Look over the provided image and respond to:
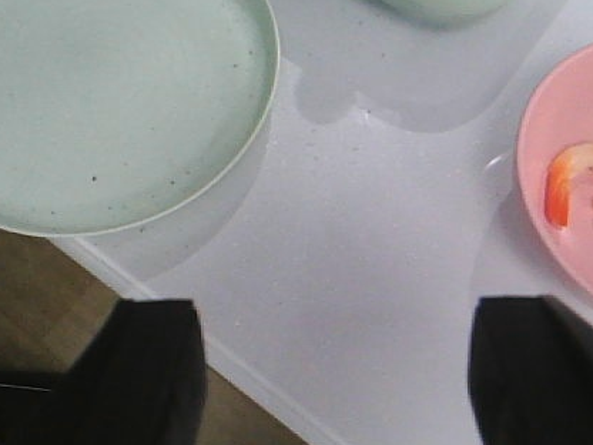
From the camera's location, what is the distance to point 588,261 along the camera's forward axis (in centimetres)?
33.1

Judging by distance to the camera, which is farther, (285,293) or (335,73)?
(335,73)

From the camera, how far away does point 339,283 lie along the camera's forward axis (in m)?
0.335

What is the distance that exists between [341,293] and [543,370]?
0.776ft

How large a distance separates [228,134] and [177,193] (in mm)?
39

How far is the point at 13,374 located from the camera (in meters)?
1.084

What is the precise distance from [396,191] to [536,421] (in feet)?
0.867

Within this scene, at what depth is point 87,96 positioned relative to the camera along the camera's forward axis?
1.171 ft

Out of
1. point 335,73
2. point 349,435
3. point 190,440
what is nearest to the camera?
point 190,440

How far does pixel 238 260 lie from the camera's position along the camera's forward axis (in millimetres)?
337

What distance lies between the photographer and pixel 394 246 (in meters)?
0.341

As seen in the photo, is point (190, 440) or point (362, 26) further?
point (362, 26)

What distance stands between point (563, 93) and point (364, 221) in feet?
0.363

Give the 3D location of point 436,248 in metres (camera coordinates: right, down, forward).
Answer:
(0.068, 0.013, 0.341)

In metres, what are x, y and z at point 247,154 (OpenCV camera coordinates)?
(-0.025, -0.034, 0.352)

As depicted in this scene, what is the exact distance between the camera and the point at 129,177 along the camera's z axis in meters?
0.342

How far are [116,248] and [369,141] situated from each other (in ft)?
0.442

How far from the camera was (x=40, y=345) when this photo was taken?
43.17 inches

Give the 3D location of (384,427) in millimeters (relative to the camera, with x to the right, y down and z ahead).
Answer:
(39, 89, 318)

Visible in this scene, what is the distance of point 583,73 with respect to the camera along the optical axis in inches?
12.32

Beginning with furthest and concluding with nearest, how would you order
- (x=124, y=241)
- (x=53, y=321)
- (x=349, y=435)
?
(x=53, y=321), (x=124, y=241), (x=349, y=435)

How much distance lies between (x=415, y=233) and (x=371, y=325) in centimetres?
5.0

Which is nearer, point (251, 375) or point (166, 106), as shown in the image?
point (251, 375)
